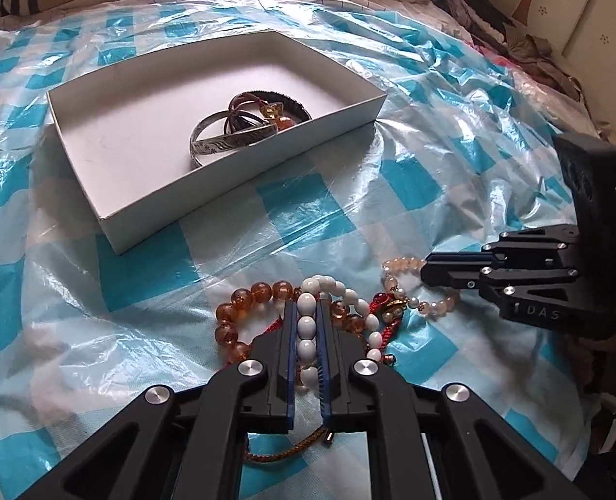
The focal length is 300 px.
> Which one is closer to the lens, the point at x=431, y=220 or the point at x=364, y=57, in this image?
The point at x=431, y=220
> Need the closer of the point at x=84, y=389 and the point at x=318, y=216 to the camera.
The point at x=84, y=389
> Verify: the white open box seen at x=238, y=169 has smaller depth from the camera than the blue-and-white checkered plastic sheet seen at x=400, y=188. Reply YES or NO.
YES
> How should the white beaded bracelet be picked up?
Grip it gently by a few beads and lift slowly so that it doesn't snag on the other bracelets or strain its string.
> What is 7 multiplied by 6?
7 multiplied by 6 is 42.
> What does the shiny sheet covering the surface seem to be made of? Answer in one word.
Plastic
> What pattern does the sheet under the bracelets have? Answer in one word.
Checkered
